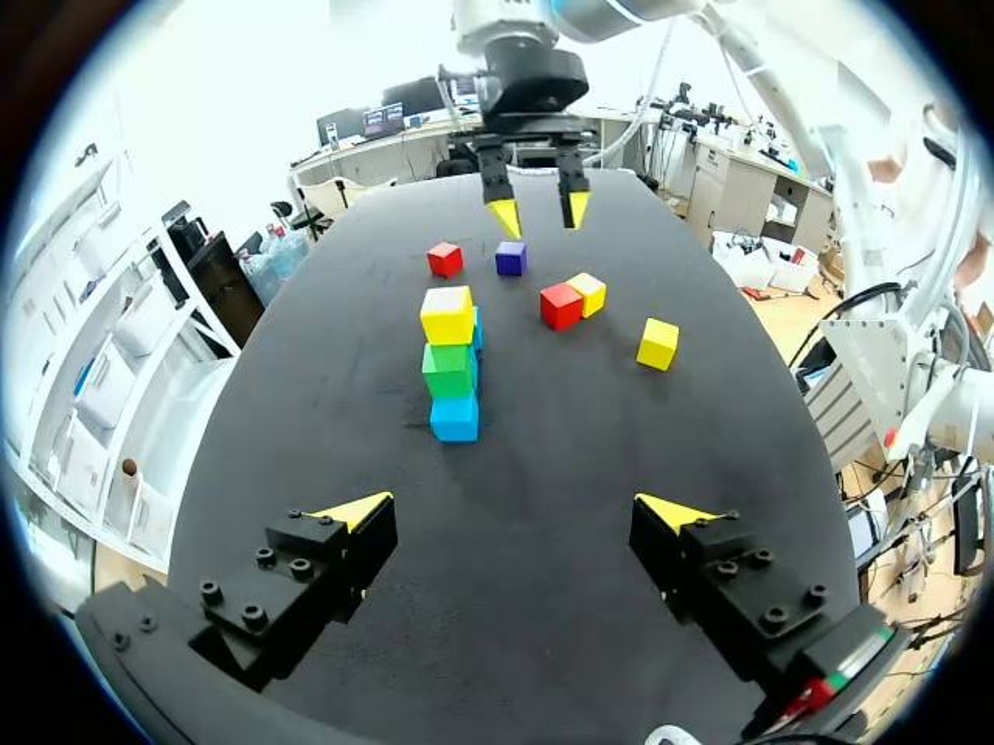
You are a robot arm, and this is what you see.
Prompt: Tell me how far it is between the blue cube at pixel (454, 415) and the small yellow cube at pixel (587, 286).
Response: about 7.4 inches

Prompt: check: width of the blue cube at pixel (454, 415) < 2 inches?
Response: yep

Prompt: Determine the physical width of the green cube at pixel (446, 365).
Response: about 1.3 inches

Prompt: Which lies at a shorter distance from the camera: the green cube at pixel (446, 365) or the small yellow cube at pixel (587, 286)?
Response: the green cube

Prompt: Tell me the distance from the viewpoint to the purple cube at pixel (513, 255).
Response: about 14.0 inches

